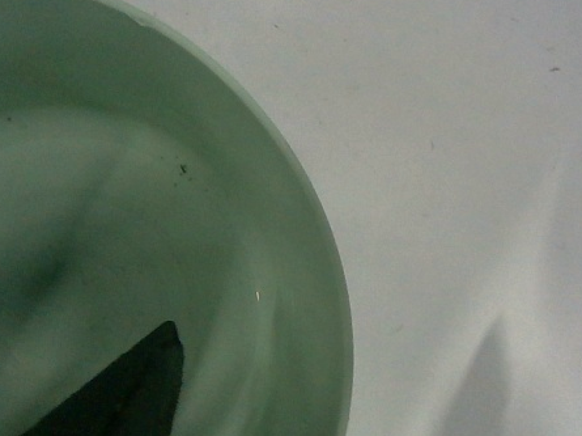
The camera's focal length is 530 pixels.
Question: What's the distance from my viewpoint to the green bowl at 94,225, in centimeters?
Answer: 12.3 cm

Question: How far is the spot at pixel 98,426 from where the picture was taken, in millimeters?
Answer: 73 mm

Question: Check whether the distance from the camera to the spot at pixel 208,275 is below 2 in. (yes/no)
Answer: no

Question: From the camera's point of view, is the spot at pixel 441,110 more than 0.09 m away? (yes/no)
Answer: yes

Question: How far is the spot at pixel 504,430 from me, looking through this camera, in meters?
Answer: 0.123 m

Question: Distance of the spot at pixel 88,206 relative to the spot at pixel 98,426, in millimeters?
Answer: 61 mm

